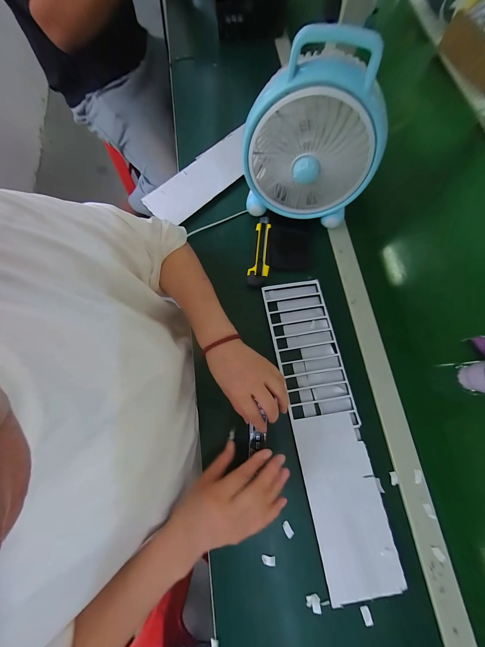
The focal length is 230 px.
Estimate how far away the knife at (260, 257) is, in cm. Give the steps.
Edge pixels: (267, 216), (254, 287)
Physical size across the view ≈ 14.3 cm
Size in the image = √((267 − 254)² + (287 − 216)²) = 72 px
Distance = focal length × physical size ÷ size in the image = 230 × 14.3 ÷ 72 = 45.7 cm
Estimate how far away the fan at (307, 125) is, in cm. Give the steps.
Edge pixels: (327, 24), (327, 228)
Physical size across the view ≈ 33.3 cm
Size in the image = 228 − 24 = 204 px
Distance = focal length × physical size ÷ size in the image = 230 × 33.3 ÷ 204 = 37.5 cm
